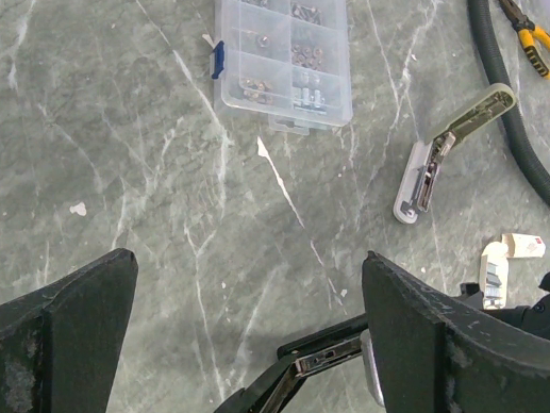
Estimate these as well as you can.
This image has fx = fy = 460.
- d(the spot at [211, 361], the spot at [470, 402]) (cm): 34.2
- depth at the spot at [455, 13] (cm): 63.8
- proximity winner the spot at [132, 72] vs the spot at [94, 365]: spot at [94, 365]
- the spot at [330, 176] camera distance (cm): 48.3
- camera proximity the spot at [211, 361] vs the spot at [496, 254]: spot at [211, 361]
